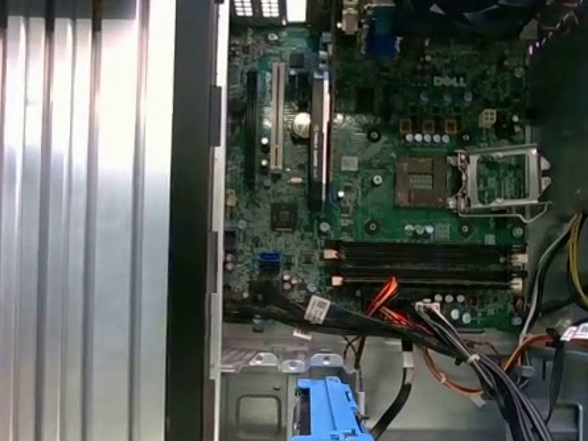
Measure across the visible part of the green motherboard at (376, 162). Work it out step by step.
Actual span ≈ 20.6 cm
Edge pixels: (367, 298), (385, 39)
Apparent span = √((385 - 367)² + (298 - 39)²) = 260 px
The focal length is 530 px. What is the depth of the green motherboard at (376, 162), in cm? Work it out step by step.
Distance = focal length · actual span / apparent span = 530 · 20.6 / 260 = 42.0 cm
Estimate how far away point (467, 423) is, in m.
0.437
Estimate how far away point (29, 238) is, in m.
0.434
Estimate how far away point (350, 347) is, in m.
0.375
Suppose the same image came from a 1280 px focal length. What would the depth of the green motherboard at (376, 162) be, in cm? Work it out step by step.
Distance = focal length · actual span / apparent span = 1280 · 20.6 / 260 = 101.4 cm
